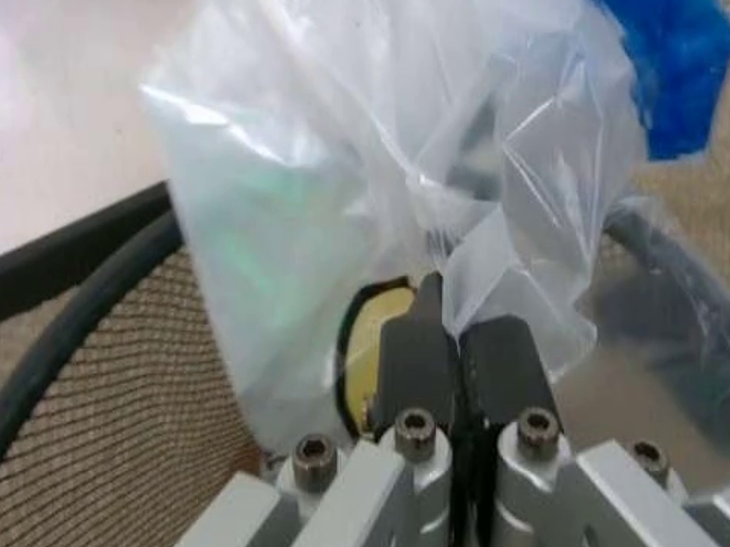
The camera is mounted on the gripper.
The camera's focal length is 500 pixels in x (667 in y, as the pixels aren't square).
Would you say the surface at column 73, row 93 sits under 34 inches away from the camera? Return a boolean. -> true
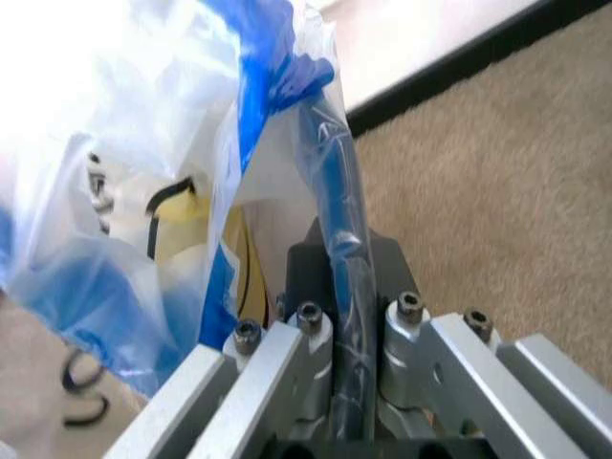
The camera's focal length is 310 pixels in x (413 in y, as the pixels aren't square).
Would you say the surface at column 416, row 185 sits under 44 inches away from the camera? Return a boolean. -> true
